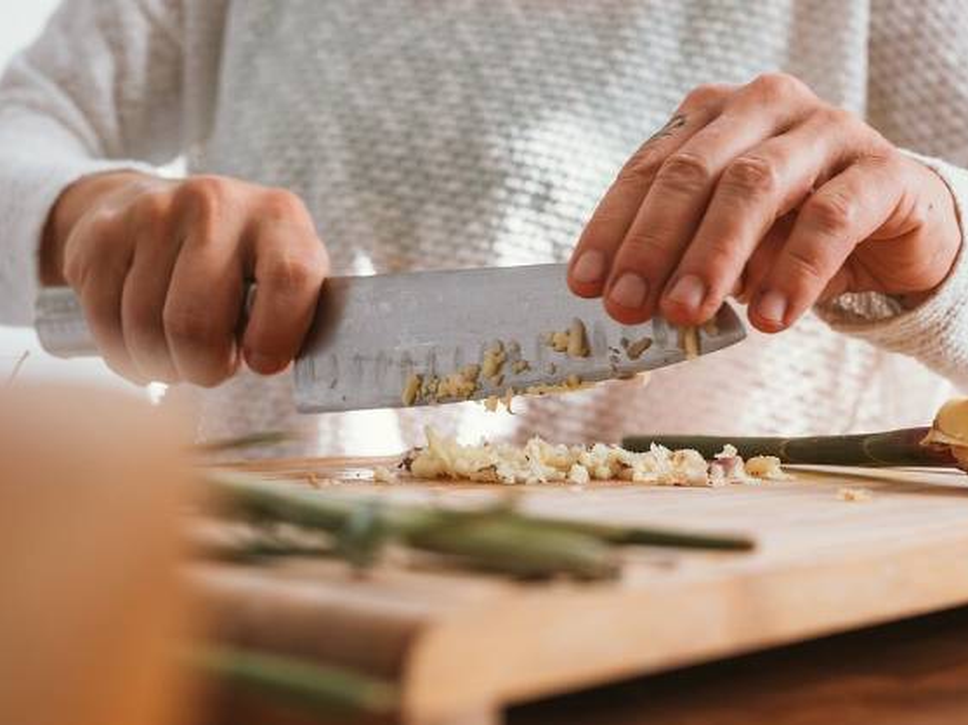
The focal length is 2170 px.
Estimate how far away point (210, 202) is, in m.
0.969
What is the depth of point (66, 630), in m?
0.499
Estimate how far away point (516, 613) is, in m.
0.550
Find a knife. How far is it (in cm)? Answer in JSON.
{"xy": [446, 337], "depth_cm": 89.8}
